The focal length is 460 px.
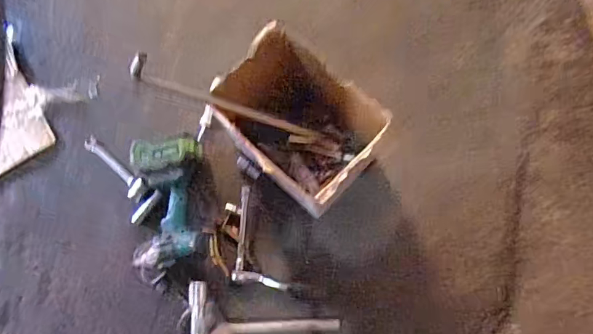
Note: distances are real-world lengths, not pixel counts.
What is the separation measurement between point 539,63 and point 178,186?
2.852 ft

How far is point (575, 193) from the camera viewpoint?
1056 mm

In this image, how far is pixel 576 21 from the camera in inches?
42.74

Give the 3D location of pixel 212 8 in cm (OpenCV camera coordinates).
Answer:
(-22.1, -41.5, 121.3)

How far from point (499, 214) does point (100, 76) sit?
3.220 feet

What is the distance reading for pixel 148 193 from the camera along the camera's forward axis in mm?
1005

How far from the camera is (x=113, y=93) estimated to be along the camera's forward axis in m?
1.07

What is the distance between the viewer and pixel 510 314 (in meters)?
1.04

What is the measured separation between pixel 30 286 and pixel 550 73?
1.29 metres

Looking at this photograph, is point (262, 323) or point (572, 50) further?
point (572, 50)

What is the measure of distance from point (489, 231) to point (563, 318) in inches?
9.80

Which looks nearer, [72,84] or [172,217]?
[172,217]

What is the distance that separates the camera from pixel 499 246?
1050mm

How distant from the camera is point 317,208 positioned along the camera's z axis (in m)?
0.97

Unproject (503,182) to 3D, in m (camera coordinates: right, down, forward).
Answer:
(0.476, 0.036, 1.060)

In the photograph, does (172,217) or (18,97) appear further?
(18,97)

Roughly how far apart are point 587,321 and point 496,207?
12.73 inches

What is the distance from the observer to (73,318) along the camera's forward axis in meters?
1.02

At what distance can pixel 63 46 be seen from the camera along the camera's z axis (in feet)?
3.67

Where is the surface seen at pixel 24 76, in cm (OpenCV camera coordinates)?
(-64.2, -21.3, 109.0)

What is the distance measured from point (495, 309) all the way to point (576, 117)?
480 millimetres
